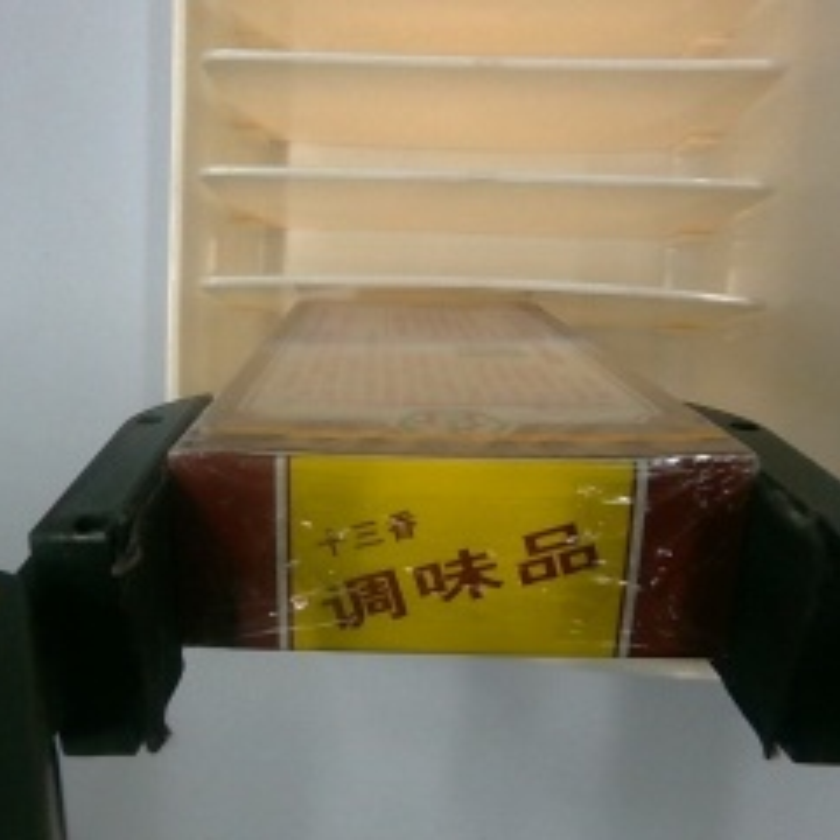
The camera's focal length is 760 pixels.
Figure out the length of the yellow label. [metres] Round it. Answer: 0.03
